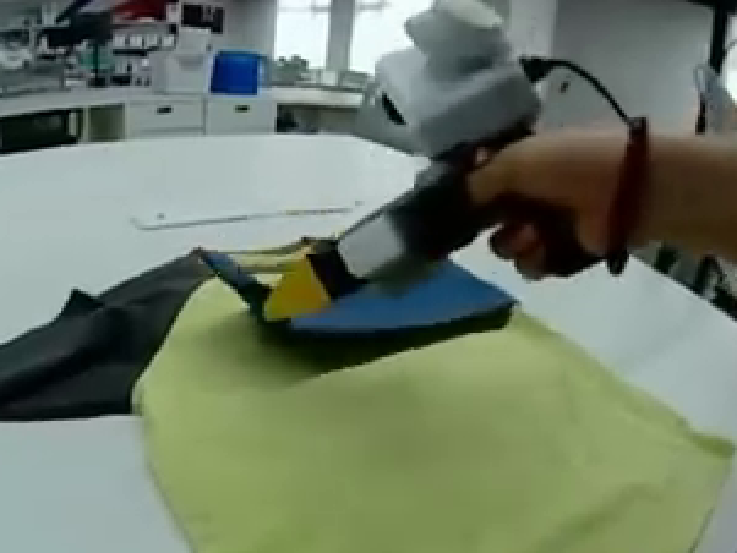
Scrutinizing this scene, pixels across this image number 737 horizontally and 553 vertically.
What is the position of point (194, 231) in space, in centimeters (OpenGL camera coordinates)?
(-18.4, 5.2, -53.7)

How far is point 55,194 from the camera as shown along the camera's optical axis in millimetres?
618

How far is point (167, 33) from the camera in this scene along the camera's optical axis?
575.2 centimetres

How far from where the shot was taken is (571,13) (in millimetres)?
4647

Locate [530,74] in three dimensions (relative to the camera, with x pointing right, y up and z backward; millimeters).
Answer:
(87, 106, -246)

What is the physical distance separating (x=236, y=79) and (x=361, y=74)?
330.5 cm

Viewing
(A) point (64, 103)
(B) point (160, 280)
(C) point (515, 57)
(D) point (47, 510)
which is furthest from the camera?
(A) point (64, 103)

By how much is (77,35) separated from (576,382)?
6381 mm

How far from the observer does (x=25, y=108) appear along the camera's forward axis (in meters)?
1.951

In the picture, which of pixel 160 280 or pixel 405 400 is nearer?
pixel 405 400

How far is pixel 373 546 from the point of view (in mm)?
208

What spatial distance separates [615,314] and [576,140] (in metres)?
0.400

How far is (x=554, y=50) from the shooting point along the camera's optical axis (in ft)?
15.919

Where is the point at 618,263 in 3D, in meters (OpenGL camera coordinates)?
(0.122, 0.012, -0.233)

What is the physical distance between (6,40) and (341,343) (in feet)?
21.676

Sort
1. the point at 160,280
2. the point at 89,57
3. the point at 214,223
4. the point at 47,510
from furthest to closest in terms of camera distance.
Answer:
the point at 89,57 > the point at 214,223 > the point at 160,280 > the point at 47,510

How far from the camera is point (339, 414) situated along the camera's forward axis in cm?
29.0

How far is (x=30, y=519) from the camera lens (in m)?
0.174

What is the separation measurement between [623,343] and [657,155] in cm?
33.0

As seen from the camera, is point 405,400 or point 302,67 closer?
point 405,400

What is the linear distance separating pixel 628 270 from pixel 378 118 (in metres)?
2.330

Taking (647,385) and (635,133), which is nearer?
(635,133)

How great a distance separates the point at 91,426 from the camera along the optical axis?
24.1cm
